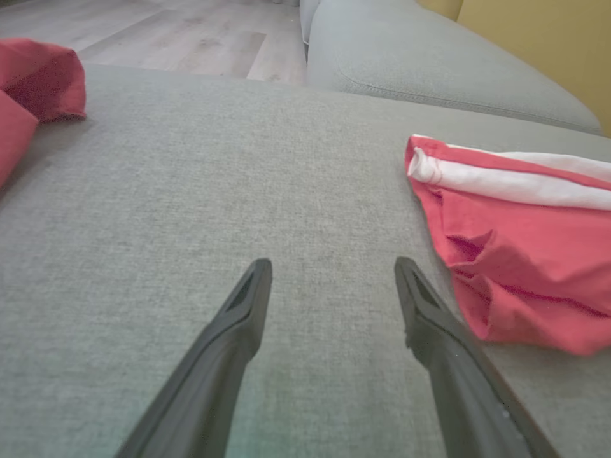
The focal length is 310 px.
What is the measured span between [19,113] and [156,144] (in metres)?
0.06

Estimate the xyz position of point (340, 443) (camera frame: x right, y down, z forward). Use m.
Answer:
(0.011, 0.067, 0.093)

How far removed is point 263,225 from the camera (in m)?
0.15

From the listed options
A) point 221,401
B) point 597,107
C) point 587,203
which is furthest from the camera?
point 597,107

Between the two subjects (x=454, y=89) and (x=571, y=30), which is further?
(x=571, y=30)

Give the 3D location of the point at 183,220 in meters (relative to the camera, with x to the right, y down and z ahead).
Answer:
(-0.057, -0.004, 0.152)

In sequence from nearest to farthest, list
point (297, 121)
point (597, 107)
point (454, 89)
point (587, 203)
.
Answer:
point (587, 203) → point (297, 121) → point (454, 89) → point (597, 107)

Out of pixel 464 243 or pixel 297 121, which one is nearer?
pixel 464 243

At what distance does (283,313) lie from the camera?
0.12m

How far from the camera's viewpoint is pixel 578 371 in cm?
11.3

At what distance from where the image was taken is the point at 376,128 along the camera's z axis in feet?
0.82

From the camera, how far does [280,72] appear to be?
1.52 metres

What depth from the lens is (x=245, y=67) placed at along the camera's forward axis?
1.51 meters

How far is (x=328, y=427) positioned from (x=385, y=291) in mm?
59

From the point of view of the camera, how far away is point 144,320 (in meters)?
0.12

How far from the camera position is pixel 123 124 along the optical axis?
21.5 cm

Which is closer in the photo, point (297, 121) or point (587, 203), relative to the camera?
point (587, 203)

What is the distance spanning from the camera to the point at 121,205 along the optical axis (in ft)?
0.51

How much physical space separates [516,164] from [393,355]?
15.2 cm

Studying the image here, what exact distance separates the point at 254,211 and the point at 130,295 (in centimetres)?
6.6

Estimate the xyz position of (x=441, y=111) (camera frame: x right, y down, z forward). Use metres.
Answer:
(0.139, -0.121, 0.313)

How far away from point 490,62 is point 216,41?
1.63m

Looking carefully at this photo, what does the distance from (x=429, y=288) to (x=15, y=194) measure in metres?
0.19
